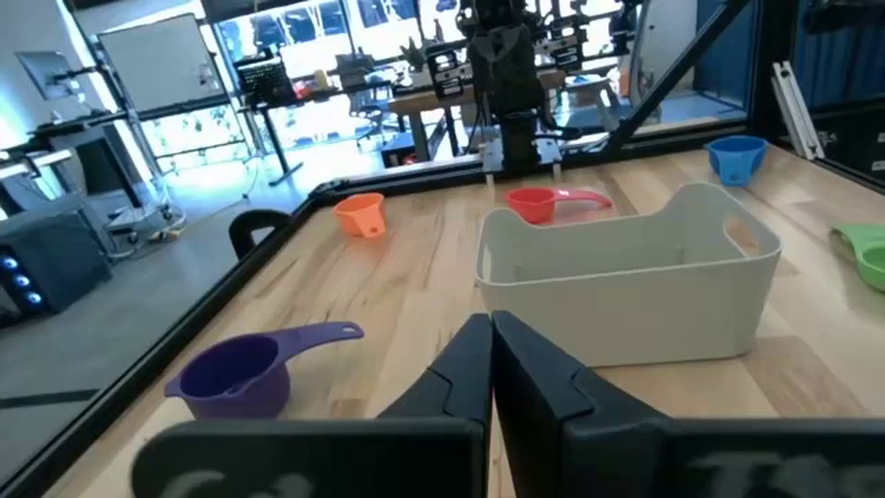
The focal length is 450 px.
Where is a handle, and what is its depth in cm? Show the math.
Pixel: (296, 339)
Edge pixels: (279, 345), (361, 330)
Apparent size = sqrt((361 - 279)^2 + (345 - 330)^2) = 83 px
True size ≈ 6.5 cm
Depth = focal length * true size / apparent size = 450 * 6.5 / 83 = 35.2 cm
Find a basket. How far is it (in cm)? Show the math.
Pixel: (638, 288)
Edge pixels: (479, 288), (776, 265)
Apparent size = sqrt((776 - 479)^2 + (288 - 265)^2) = 298 px
True size ≈ 17.9 cm
Depth = focal length * true size / apparent size = 450 * 17.9 / 298 = 27.0 cm
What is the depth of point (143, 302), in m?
2.730
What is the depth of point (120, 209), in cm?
361.8
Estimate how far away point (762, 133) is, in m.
0.674
